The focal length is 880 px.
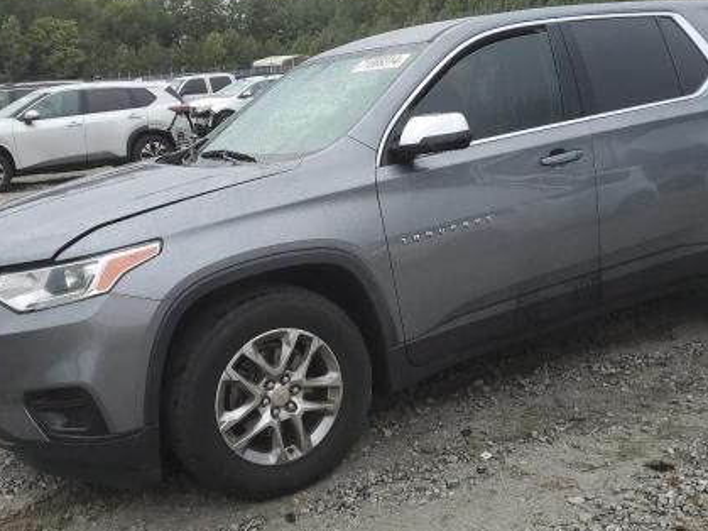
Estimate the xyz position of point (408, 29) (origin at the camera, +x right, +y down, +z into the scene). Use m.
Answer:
(0.27, -1.16, 4.35)

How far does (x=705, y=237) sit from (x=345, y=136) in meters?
2.06

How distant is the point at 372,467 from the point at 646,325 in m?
2.28

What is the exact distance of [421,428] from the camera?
13.1 ft

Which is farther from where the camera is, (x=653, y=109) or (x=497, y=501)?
(x=653, y=109)

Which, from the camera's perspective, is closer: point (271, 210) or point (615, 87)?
point (271, 210)

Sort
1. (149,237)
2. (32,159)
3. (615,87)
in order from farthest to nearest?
(32,159), (615,87), (149,237)

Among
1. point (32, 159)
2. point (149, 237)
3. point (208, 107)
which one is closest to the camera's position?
point (149, 237)

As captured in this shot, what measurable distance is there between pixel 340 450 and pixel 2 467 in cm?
157

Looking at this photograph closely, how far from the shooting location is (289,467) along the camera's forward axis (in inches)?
132

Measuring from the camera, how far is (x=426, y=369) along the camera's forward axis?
372 cm

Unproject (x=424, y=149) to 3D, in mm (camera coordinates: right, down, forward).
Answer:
(284, -462, 3521)

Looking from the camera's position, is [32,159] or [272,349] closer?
[272,349]

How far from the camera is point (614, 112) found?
421 cm

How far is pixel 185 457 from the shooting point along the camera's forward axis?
319cm

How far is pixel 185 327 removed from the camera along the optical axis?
3210 mm

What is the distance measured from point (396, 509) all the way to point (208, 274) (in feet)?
3.68

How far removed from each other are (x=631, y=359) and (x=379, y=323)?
1.78 meters

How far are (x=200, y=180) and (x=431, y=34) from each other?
1311 mm

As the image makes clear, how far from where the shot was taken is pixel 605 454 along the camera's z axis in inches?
141

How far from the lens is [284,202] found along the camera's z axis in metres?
3.36

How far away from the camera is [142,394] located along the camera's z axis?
120 inches

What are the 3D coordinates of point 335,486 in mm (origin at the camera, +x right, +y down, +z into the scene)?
(-73, 876, 3509)
